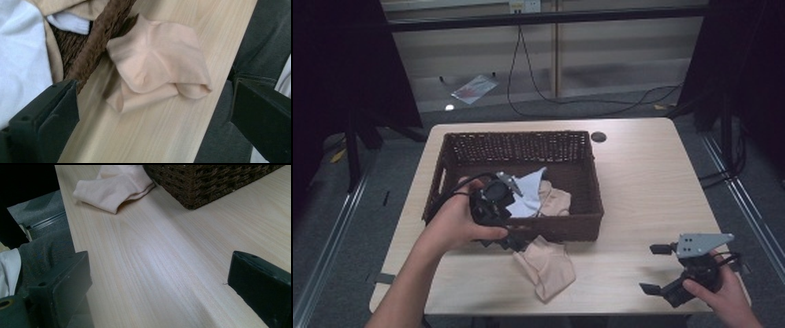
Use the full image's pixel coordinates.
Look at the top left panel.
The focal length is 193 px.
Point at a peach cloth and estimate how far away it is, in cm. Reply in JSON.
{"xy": [157, 63], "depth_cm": 21.9}
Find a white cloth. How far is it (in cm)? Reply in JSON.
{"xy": [3, 58], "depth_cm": 19.2}
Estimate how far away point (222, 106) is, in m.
0.339
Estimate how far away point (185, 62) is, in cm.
22.3
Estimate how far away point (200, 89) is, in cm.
23.0
